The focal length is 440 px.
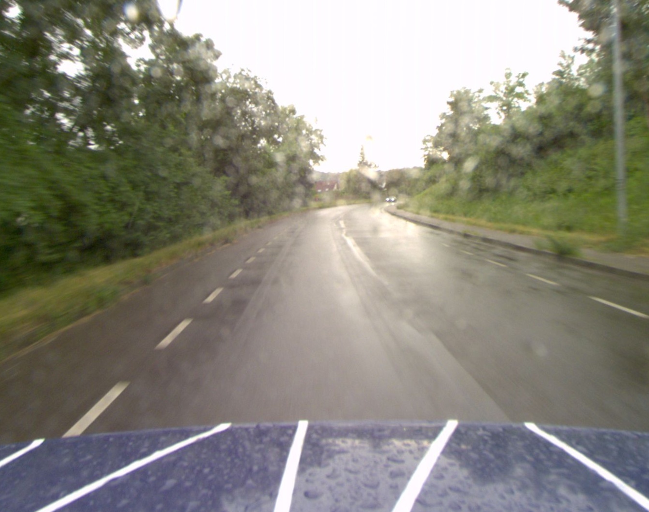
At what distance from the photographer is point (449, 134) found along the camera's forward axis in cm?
3552

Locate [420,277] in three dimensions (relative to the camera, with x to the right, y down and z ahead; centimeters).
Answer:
(191, 39, 919)

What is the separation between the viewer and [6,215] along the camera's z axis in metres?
5.01

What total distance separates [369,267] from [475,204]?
19.2m

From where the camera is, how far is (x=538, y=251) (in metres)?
10.8

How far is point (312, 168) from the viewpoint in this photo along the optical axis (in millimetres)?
56391

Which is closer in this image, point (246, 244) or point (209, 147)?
point (246, 244)

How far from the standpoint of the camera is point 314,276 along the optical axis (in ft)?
30.5

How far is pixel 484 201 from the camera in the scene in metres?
26.5

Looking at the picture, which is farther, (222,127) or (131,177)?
(222,127)

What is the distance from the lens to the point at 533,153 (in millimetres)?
24093

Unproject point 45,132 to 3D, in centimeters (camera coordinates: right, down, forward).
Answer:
(-612, -271, 912)

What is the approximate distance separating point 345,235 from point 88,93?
12081 millimetres

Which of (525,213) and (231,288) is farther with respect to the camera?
(525,213)

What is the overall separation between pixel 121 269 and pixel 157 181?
7.93 ft

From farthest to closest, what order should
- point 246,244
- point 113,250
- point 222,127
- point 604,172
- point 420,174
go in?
point 420,174 → point 222,127 → point 604,172 → point 246,244 → point 113,250

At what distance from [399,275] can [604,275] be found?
3782mm

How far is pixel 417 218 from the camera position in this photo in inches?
1174

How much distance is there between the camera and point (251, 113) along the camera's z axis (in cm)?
2420

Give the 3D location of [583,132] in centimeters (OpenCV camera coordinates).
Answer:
(1334, -648, 2294)

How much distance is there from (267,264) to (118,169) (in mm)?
4054

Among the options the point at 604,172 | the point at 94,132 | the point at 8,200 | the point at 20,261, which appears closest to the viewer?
the point at 8,200

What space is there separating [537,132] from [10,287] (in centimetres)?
2404
